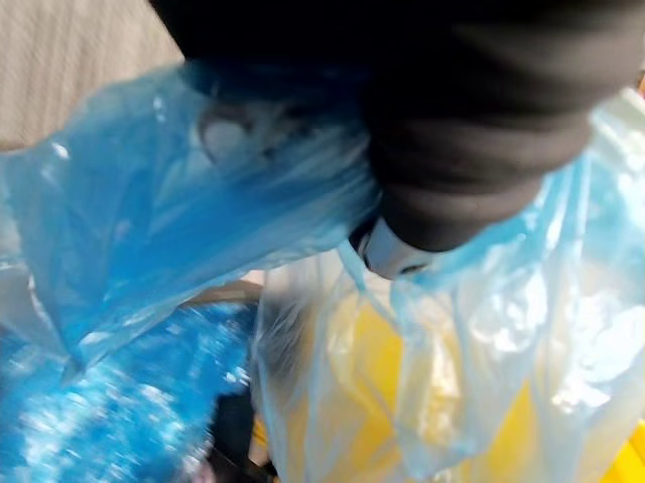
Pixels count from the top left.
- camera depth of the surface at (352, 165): 7.0 cm.
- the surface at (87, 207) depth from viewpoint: 9.3 cm.
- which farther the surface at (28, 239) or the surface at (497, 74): The surface at (28, 239).
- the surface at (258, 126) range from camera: 6.9 cm.
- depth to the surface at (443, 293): 12.9 cm.
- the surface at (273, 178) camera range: 7.5 cm.
